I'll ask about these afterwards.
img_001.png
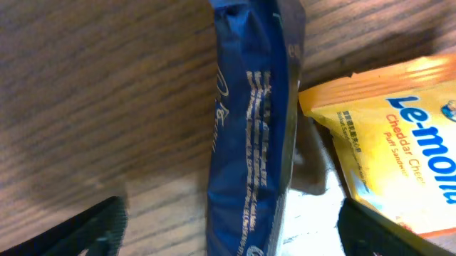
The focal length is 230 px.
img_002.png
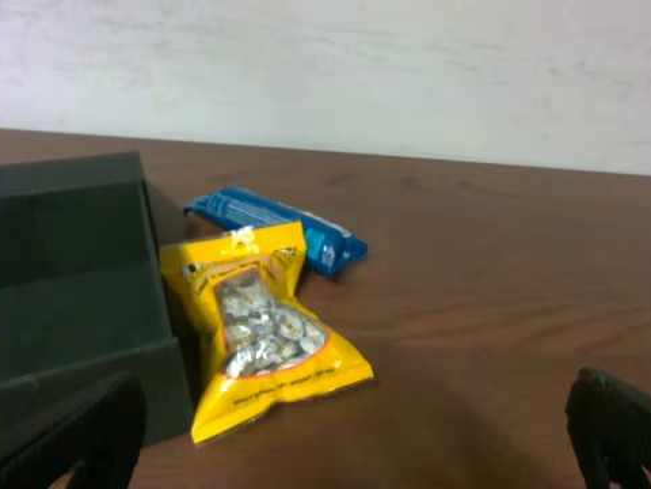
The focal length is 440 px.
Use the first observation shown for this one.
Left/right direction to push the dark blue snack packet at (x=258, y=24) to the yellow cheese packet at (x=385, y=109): right.
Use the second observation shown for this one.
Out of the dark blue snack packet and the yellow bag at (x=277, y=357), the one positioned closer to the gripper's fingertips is the yellow bag.
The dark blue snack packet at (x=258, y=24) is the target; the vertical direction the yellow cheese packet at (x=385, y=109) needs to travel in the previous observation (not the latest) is up.
